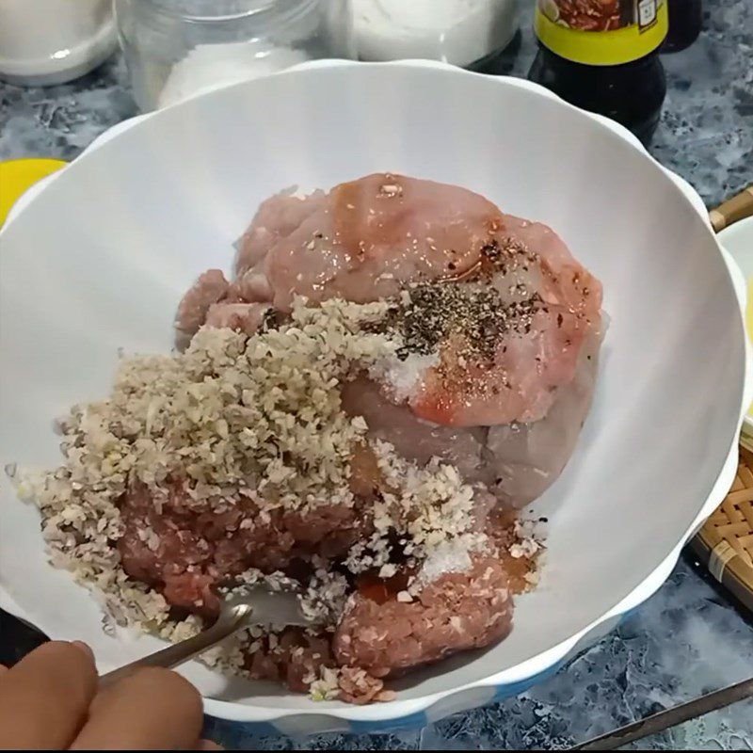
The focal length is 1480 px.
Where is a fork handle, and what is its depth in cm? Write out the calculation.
Pixel: (181, 648)
Opposite edges: (100, 684), (247, 616)
Size in the image = √((247 − 100)² + (684 − 616)²) = 162 px
Real size ≈ 5.0 cm
Depth = focal length × real size ÷ size in the image = 1480 × 5.0 ÷ 162 = 45.7 cm
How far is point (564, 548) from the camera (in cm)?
51.4
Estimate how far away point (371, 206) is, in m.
0.527
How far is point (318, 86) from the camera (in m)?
0.569
